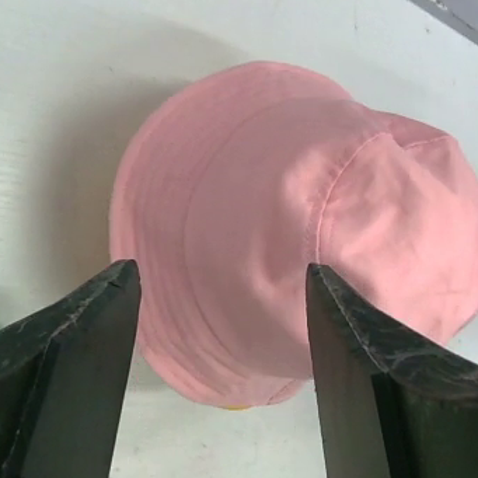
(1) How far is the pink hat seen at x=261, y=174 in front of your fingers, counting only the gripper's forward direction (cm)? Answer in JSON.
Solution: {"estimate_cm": 10.9}
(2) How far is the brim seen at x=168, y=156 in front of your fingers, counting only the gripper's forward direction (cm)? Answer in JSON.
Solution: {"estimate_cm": 14.6}
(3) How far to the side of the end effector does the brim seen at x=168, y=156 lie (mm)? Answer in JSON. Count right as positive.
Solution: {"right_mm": -37}
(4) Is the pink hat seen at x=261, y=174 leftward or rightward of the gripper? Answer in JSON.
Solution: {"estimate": "right"}
